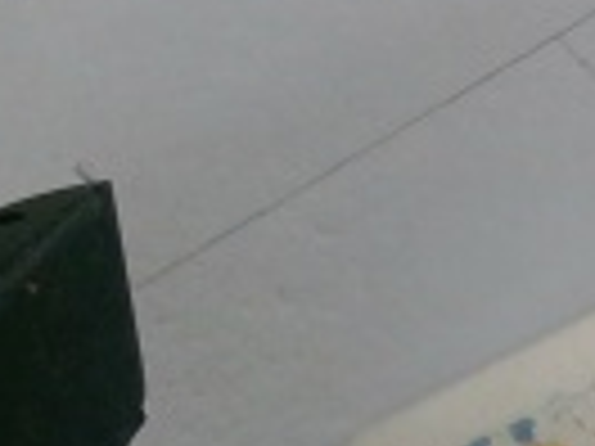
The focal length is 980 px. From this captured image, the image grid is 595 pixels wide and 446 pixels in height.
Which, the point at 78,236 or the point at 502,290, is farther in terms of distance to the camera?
the point at 502,290

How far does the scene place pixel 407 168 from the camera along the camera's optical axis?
0.527 ft

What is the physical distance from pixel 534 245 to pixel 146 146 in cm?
6.5

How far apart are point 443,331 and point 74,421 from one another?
0.070 meters

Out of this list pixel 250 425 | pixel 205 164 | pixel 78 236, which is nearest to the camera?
pixel 78 236

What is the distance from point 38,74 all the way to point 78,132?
0.015m

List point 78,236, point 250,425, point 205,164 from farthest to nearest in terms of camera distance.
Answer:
point 205,164
point 250,425
point 78,236

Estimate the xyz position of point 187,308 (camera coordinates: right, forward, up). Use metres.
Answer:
(-0.016, 0.152, -0.013)

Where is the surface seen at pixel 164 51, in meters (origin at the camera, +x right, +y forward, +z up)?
(-0.022, 0.179, 0.029)

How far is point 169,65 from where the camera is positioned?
0.177m

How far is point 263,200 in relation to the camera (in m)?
0.161

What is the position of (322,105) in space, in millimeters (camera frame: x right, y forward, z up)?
(5, 169, 19)

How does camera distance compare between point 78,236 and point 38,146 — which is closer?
point 78,236

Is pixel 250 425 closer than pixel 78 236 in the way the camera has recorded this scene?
No

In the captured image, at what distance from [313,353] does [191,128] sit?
0.151ft

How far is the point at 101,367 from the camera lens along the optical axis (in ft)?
0.305

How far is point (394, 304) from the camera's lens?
0.148 m

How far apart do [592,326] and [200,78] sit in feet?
0.260

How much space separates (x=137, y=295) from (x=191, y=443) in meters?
0.026

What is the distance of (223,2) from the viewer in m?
0.184

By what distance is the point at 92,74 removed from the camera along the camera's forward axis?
7.00 inches

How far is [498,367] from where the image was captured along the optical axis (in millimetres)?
137

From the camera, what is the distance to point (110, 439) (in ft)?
0.310
